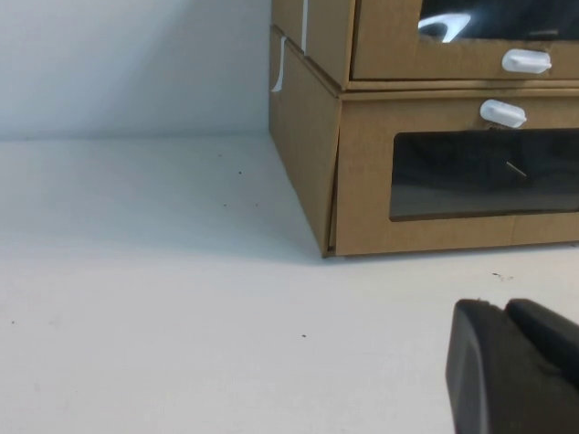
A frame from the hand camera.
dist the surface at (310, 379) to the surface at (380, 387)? ~3.4 centimeters.
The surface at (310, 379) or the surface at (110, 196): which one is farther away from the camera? The surface at (110, 196).
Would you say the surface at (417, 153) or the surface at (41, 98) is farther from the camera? The surface at (41, 98).
